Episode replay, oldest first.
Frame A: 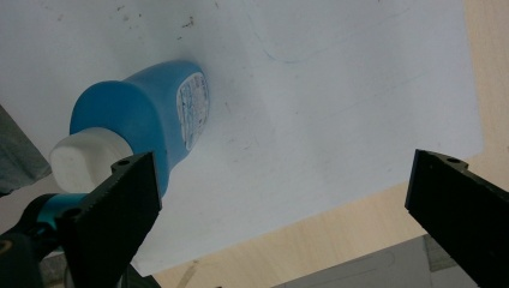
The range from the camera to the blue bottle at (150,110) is 144 millimetres.
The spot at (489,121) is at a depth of 305 millimetres.
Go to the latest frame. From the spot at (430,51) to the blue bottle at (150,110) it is 292 millimetres.
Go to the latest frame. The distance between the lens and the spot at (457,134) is 311 millimetres.
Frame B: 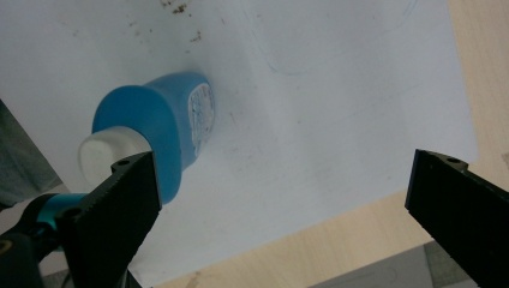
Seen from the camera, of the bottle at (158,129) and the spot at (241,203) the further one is the spot at (241,203).
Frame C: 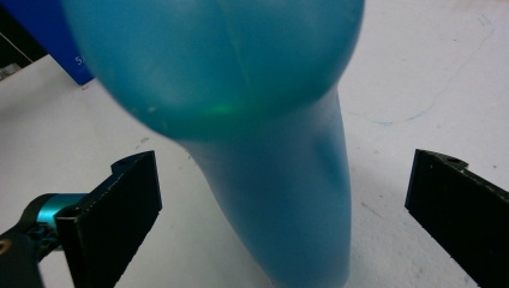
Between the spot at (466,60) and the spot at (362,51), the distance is 87 millimetres.
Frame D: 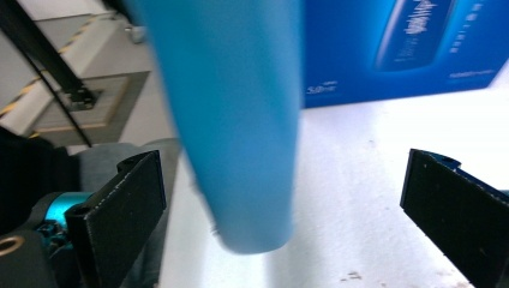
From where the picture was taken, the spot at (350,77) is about 300 millimetres away.
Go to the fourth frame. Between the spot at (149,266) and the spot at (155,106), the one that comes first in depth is the spot at (149,266).
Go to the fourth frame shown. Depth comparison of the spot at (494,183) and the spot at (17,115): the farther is the spot at (17,115).
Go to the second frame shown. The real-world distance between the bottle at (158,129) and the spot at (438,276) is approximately 1475 millimetres.
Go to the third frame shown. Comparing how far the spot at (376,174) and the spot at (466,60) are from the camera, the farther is the spot at (466,60).
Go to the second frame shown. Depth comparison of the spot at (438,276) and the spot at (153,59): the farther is the spot at (438,276).
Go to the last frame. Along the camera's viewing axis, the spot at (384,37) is 265 millimetres out.
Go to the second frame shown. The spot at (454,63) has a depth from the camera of 295 millimetres.
